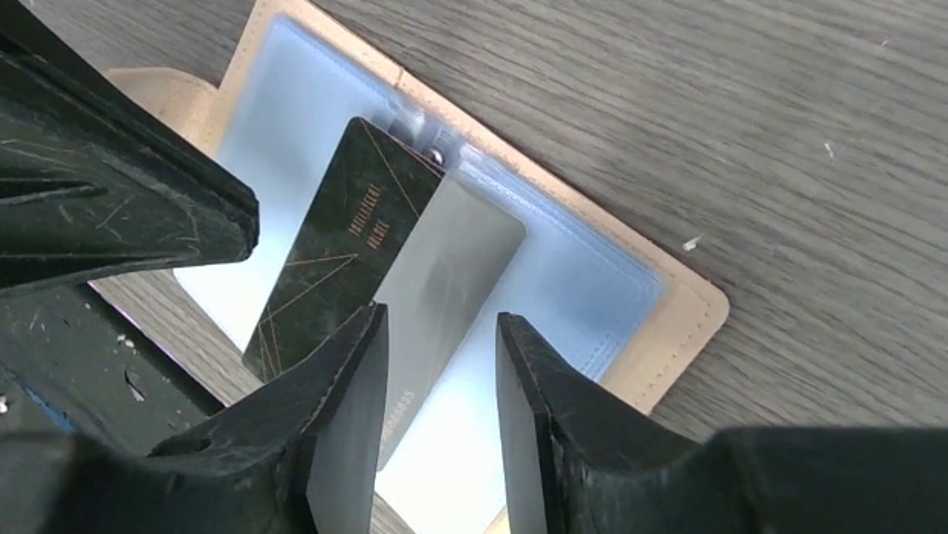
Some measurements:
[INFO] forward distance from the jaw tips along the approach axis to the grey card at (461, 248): 25 millimetres
